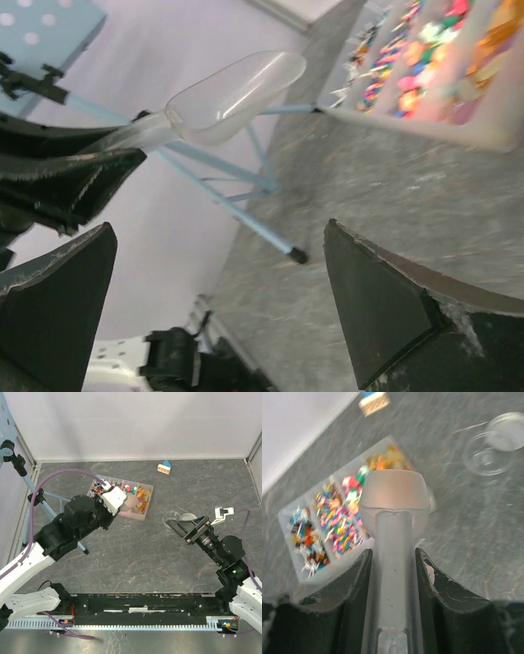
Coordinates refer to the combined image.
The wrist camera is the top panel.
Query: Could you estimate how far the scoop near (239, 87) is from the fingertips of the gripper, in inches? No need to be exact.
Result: Around 6 in, I'd say.
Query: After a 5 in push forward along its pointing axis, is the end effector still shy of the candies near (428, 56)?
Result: Yep.
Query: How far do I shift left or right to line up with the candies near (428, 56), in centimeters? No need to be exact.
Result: For the candies near (428, 56): 22 cm right.
